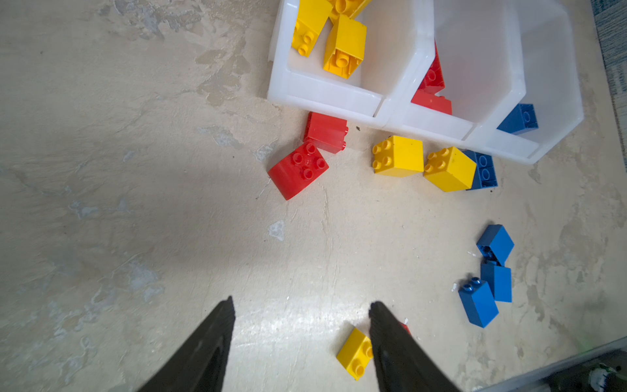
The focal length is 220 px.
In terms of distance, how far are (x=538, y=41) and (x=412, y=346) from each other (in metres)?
0.43

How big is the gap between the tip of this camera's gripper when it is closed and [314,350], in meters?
0.13

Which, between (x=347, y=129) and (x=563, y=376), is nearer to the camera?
(x=347, y=129)

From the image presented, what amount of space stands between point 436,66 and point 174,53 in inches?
11.14

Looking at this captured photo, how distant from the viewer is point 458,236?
0.27 metres

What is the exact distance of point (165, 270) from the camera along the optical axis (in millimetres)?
170

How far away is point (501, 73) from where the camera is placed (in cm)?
22.6

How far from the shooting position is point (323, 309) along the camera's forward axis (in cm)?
20.5

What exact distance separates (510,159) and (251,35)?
33.6 cm

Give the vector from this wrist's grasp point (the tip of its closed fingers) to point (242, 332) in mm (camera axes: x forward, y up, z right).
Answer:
(86, -59, -52)

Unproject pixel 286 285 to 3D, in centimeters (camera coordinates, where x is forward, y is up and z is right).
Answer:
(19.8, -8.0, -1.7)

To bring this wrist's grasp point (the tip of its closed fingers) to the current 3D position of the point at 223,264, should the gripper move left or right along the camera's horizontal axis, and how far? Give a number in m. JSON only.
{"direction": "left", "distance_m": 0.068}

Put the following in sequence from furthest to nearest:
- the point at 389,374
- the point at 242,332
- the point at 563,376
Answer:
the point at 563,376 > the point at 242,332 > the point at 389,374

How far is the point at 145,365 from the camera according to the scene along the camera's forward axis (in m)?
0.16

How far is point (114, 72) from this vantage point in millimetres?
178

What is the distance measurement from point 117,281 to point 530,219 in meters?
0.49

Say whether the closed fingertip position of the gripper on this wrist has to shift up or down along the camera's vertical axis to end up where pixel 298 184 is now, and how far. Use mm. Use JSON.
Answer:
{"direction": "up", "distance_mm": 56}

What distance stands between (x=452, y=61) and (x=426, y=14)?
0.396 feet

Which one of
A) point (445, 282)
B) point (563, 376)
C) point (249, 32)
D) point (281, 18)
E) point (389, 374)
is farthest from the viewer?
point (563, 376)

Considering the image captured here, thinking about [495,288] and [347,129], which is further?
[495,288]

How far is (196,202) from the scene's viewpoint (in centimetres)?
18.4

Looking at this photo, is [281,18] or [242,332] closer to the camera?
[281,18]

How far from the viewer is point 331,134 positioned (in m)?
0.22

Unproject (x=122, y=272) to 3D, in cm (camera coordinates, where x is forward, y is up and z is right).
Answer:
(16.2, -5.6, -13.5)

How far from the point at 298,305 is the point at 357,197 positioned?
0.12 meters

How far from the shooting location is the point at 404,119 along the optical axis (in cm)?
21.4

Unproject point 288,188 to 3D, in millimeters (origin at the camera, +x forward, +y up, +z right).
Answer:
(198, 2, -15)
